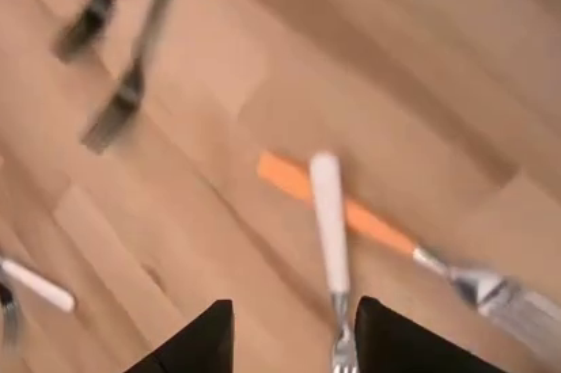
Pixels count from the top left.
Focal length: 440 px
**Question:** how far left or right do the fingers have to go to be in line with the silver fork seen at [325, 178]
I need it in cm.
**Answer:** 3 centimetres right

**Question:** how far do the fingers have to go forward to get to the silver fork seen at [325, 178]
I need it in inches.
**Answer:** 6 inches

